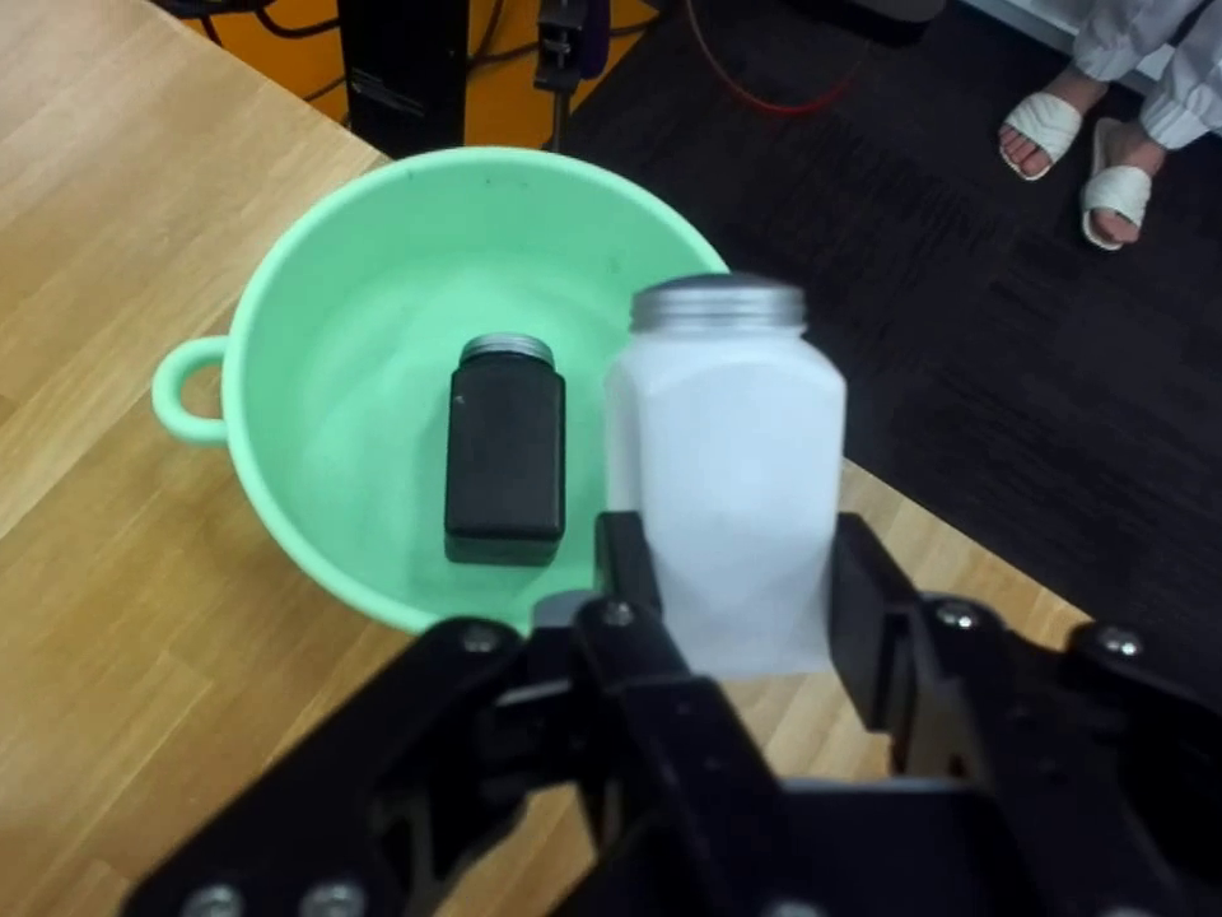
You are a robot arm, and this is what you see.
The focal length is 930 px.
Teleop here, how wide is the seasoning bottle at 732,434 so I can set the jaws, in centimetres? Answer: About 4.0 cm
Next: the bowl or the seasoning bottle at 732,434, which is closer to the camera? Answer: The seasoning bottle
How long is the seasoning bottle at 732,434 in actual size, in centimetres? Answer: About 7.0 cm
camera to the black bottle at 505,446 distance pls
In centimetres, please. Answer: About 27.6 cm
